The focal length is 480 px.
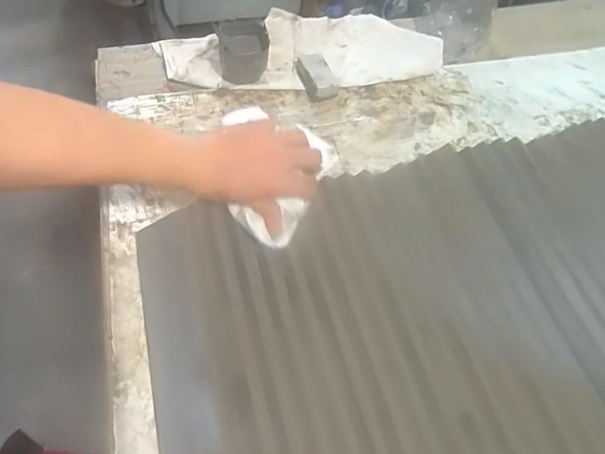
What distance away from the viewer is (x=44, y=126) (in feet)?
1.01

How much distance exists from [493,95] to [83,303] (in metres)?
1.39

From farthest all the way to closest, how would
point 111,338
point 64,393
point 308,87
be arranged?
point 64,393 → point 308,87 → point 111,338

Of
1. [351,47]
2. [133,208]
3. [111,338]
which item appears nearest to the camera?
[111,338]

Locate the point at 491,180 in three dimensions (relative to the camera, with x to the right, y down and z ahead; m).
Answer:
(0.201, -0.051, 0.547)

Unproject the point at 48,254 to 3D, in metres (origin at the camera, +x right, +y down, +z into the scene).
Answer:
(-0.873, 0.094, 1.548)

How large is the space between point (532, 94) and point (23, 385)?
1595 mm

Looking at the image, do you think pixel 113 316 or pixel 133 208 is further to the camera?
pixel 133 208

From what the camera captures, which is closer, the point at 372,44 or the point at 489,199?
the point at 489,199

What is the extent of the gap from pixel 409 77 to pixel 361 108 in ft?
0.29

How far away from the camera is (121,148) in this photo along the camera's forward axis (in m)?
0.34

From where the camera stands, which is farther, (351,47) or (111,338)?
(351,47)

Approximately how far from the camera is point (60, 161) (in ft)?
1.04

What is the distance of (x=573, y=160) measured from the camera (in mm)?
575

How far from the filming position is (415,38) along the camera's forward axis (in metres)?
0.69

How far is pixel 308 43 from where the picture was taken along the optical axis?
0.71m

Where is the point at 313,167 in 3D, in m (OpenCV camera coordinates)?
(0.008, -0.056, 0.450)

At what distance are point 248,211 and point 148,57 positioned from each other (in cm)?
34.4

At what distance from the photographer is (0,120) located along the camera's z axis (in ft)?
0.93

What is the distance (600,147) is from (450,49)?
0.26 metres

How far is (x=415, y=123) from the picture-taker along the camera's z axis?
0.64 m

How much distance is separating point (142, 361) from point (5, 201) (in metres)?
1.42

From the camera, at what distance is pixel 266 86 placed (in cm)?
63.9
